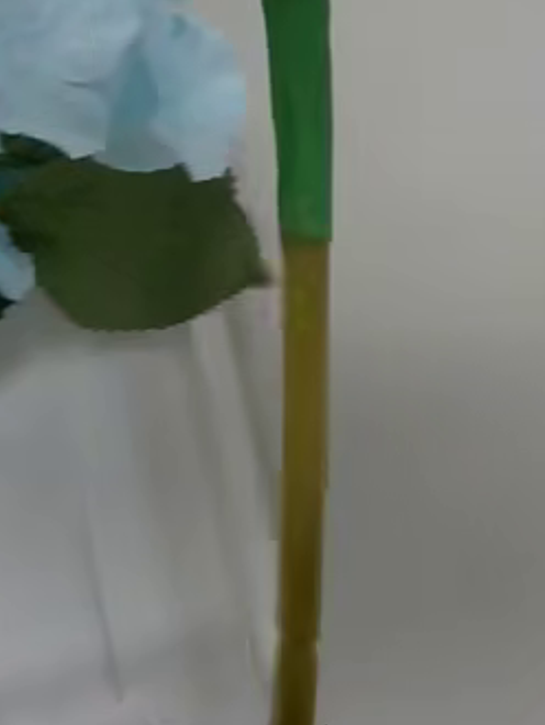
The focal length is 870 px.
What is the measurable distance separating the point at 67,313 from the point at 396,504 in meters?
0.170

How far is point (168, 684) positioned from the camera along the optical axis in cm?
35.9

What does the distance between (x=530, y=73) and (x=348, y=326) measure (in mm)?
167

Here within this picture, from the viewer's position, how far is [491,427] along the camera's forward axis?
0.412 meters

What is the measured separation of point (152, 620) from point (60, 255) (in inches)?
6.08

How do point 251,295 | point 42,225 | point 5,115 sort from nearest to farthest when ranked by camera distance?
point 5,115, point 42,225, point 251,295

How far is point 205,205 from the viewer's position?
0.342 metres

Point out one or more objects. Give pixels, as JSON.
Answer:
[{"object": "green-and-tan stem", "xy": [293, 288]}]

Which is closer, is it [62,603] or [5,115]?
[5,115]

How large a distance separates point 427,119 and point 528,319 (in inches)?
4.33

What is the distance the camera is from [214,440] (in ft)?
1.229

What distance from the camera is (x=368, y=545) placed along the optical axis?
39.2 cm

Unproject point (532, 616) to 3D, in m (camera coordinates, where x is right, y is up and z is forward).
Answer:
(0.123, -0.120, 0.409)

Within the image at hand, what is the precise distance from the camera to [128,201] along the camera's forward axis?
0.342 meters

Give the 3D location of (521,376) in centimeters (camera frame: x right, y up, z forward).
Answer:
(12.1, -0.7, 41.8)

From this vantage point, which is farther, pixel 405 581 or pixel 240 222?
pixel 405 581

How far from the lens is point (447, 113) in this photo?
0.420m

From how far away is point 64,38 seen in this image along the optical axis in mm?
249
